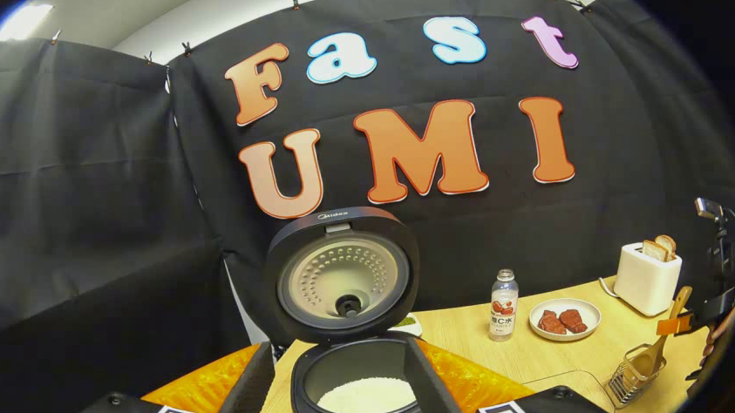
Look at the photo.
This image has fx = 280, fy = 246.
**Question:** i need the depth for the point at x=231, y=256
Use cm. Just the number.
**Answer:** 104.7

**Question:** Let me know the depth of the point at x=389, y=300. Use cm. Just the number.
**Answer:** 45.2

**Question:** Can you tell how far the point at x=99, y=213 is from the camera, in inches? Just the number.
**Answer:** 21.6

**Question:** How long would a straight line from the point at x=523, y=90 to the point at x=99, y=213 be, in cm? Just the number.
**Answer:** 136.4

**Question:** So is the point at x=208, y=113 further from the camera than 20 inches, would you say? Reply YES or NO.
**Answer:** YES

